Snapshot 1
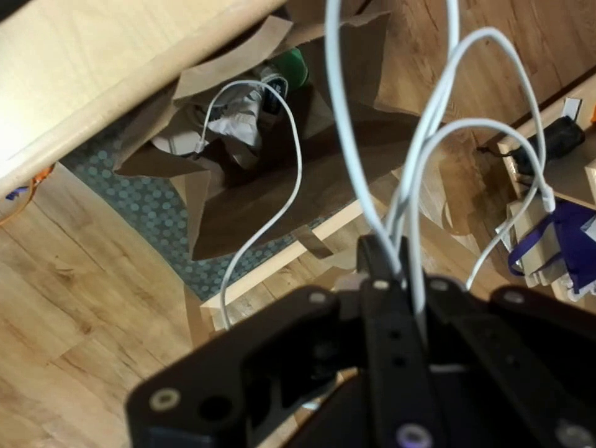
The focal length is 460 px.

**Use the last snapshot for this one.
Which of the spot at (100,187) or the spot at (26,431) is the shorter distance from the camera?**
The spot at (100,187).

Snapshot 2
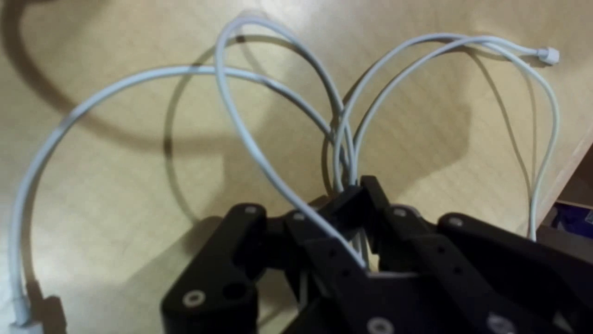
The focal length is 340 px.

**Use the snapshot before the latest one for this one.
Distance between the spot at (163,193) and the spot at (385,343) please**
71.5 centimeters.

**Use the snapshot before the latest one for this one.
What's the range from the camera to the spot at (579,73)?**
147.3 centimeters.

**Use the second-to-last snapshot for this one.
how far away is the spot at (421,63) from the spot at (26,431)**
162.2 centimeters.

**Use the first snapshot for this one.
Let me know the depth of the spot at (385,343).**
9.5 centimeters.

